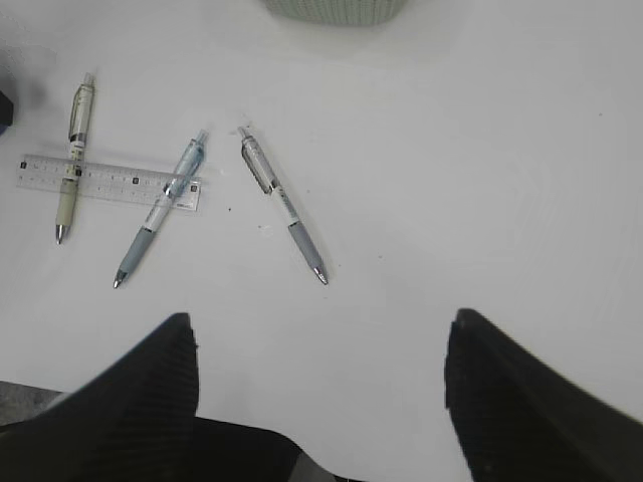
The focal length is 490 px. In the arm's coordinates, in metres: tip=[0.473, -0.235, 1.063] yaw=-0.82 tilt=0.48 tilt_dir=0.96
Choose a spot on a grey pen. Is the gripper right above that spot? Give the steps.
Grey pen: at (83, 99)
Going straight down, the gripper lands at: (350, 266)
Gap right in the picture ~ -0.228 m
Gap up in the picture ~ 0.144 m
Picture right, in the arm's axes = (cos(yaw), sin(yaw)) = (cos(-0.82), sin(-0.82)) = (0.682, -0.731)
Picture up, in the arm's axes = (-sin(yaw), cos(yaw)) = (0.731, 0.682)
Move = gap right * picture right + gap up * picture up = -0.228 * (0.682, -0.731) + 0.144 * (0.731, 0.682) = (-0.050, 0.265) m
New position = tip + move = (0.473, -0.235) + (-0.050, 0.265) = (0.423, 0.030) m
Distance to move = sqrt((-0.050)**2 + 0.265**2) = 0.270 m
Lined up (within 0.02 m)? 0.270 >= 0.02, so no
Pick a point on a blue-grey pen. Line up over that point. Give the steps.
Blue-grey pen: at (253, 155)
Going straight down, the gripper lands at: (350, 266)
Gap right in the picture ~ -0.078 m
Gap up in the picture ~ 0.092 m
Picture right, in the arm's axes = (cos(yaw), sin(yaw)) = (cos(-0.82), sin(-0.82)) = (0.682, -0.731)
Picture up, in the arm's axes = (-sin(yaw), cos(yaw)) = (0.731, 0.682)
Move = gap right * picture right + gap up * picture up = -0.078 * (0.682, -0.731) + 0.092 * (0.731, 0.682) = (0.014, 0.120) m
New position = tip + move = (0.473, -0.235) + (0.014, 0.120) = (0.487, -0.115) m
Distance to move = sqrt(0.014**2 + 0.120**2) = 0.121 m
Lined up to begin with (within 0.02 m)? 0.121 >= 0.02, so no
